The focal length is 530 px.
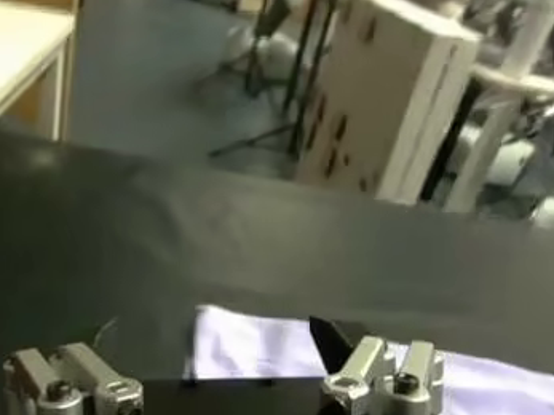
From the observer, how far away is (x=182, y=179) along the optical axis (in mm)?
514

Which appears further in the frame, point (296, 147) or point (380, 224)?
point (296, 147)

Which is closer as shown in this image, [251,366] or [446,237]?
[251,366]

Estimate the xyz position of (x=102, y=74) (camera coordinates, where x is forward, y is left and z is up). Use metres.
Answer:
(3.180, 1.100, 0.841)

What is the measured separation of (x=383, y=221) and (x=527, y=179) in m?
3.020

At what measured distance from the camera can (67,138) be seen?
7.600 feet

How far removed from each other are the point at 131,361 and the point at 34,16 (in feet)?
2.840

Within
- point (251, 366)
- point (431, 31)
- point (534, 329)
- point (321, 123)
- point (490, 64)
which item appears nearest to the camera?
point (251, 366)

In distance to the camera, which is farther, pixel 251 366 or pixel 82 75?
pixel 82 75

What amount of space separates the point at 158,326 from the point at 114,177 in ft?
0.640

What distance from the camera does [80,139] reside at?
235.0cm

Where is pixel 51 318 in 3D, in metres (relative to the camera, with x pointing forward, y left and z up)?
(0.317, 0.144, -0.071)

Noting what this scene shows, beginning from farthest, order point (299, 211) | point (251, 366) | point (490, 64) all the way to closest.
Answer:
point (490, 64) > point (299, 211) > point (251, 366)

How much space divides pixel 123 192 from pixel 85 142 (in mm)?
2029

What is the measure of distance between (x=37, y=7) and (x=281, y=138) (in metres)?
1.434

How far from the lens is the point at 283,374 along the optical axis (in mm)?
330

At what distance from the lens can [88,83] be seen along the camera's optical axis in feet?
9.793

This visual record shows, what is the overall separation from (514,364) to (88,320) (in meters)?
0.307

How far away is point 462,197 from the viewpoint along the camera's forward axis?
1.675m

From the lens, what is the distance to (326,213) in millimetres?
532

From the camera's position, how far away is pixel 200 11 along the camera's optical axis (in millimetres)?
5454

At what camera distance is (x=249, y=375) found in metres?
0.322

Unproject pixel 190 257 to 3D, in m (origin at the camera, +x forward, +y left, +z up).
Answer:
(0.412, 0.069, -0.040)
